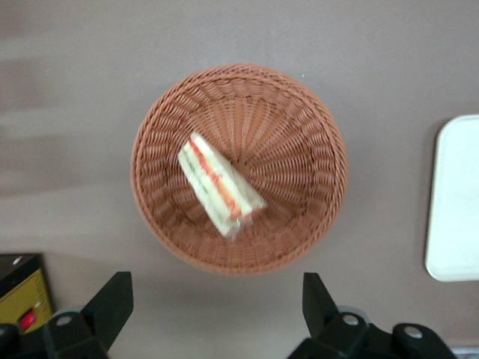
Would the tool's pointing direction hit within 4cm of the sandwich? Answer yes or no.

yes

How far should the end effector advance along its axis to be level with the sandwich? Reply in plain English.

That'd be 19.3cm.

